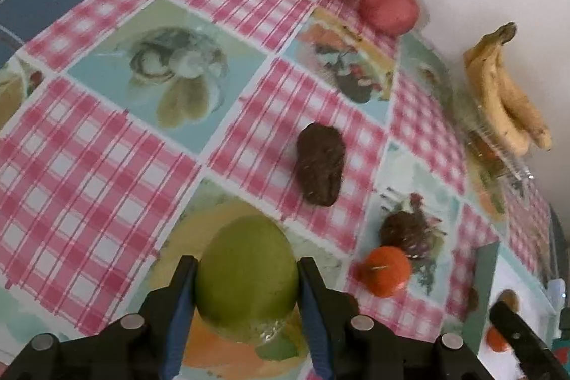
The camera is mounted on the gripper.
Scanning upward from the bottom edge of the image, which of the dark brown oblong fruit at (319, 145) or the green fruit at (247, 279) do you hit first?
the green fruit
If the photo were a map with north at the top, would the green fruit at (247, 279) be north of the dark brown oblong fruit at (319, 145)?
no
